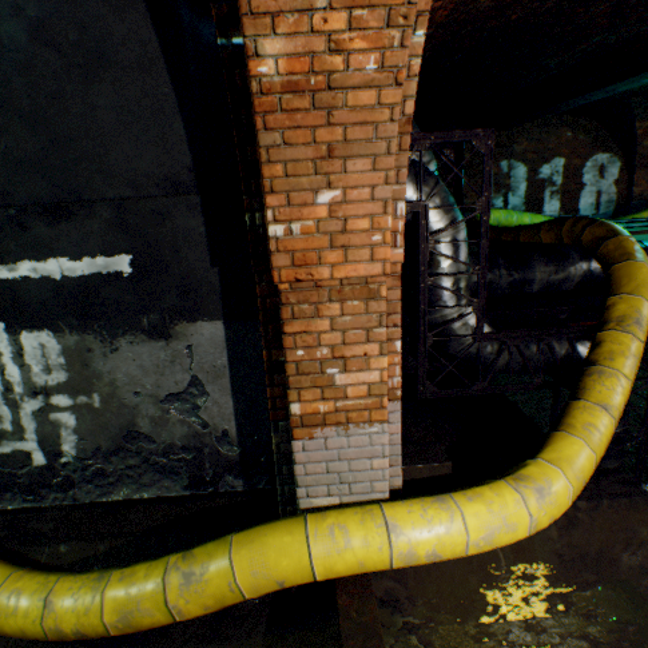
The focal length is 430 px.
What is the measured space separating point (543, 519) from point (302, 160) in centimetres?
286

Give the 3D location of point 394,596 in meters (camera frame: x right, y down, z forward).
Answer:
(0.52, 2.01, 3.17)

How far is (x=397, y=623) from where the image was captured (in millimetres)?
3093

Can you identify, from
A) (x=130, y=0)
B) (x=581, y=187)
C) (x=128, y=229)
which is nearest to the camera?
(x=130, y=0)

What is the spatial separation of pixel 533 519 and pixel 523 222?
333 inches

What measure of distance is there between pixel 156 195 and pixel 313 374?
163 centimetres

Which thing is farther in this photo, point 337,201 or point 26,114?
point 26,114

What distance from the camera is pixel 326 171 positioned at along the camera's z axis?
227 cm

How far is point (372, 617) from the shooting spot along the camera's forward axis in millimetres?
2537

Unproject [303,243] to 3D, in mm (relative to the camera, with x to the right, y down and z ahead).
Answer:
(-120, -464, 2465)

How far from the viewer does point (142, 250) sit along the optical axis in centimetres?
307

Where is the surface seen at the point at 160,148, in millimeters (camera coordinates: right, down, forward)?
(-1065, -1141, 2753)

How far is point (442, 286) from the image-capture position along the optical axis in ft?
14.5

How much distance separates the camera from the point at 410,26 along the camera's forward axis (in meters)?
1.79

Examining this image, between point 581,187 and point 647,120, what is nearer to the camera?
point 647,120

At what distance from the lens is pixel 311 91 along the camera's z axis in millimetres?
1978

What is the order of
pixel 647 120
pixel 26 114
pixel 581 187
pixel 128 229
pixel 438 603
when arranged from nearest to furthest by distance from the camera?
pixel 26 114 → pixel 128 229 → pixel 438 603 → pixel 647 120 → pixel 581 187

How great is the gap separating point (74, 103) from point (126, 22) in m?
0.60

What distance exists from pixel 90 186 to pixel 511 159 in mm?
12668

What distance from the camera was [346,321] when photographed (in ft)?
8.76

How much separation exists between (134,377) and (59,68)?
2133 millimetres

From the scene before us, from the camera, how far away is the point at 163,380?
342 centimetres

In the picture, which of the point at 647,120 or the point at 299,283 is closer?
the point at 299,283
